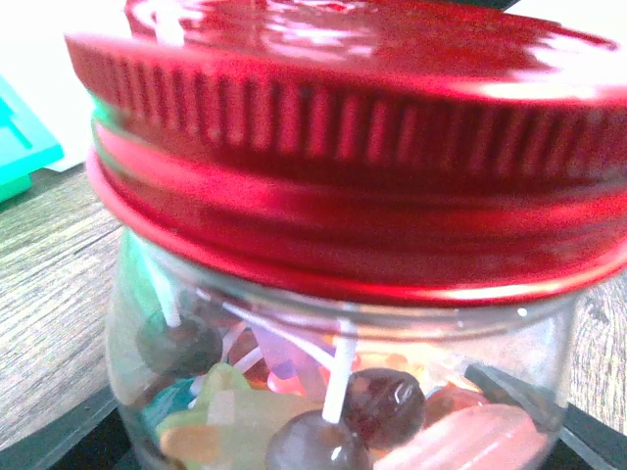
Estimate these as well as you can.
(1) Taking depth into account, what's the distance between the spot at (68, 398) and the spot at (20, 196)?
Solution: roughly 16.1 cm
(2) What's the z-distance of the spot at (87, 365) from the camera?
Solution: roughly 14.9 cm
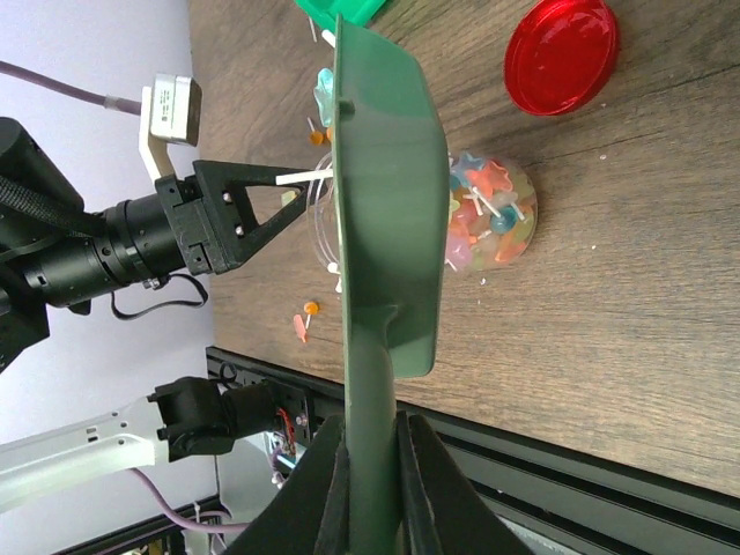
(3) Taking depth into account, what's the distance between the spot at (394, 95) and the spot at (501, 146)?
Solution: roughly 21.4 cm
(4) What's the z-distance of the spot at (394, 95) from the camera?
Solution: roughly 10.4 cm
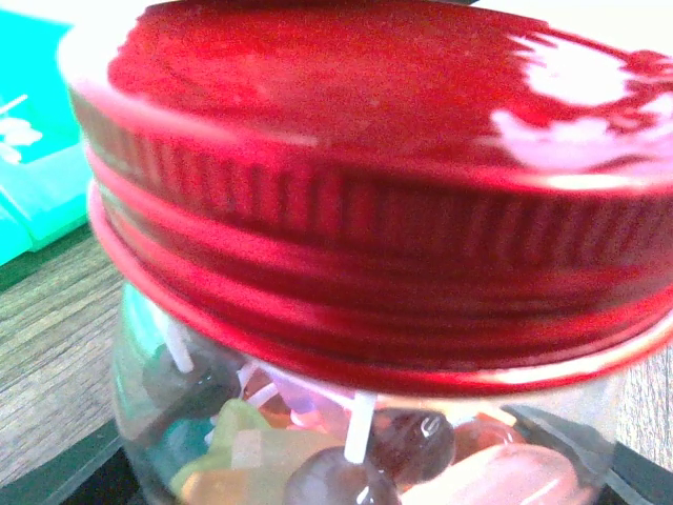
(5) Taking depth into account, what's the distance between the spot at (87, 389) and the spot at (123, 478)?
Solution: roughly 11.0 cm
(6) What's the z-distance of the spot at (56, 307) from the camera?
Solution: roughly 17.4 cm
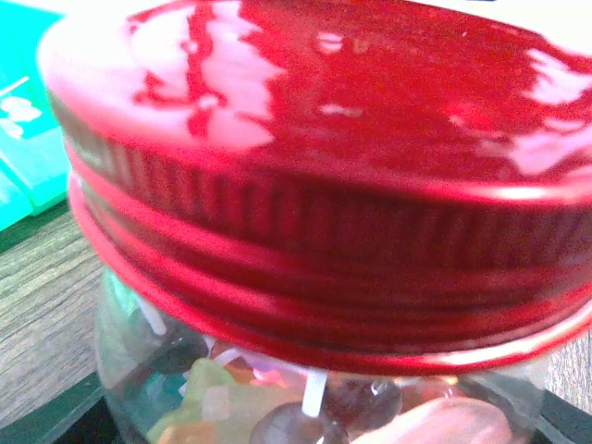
(7) Taking depth into account, what's the distance between the spot at (39, 336) and the spot at (22, 56)?
Solution: roughly 23.3 cm
(8) What's the z-distance of the spot at (38, 344) from the camera?
Solution: roughly 14.4 cm
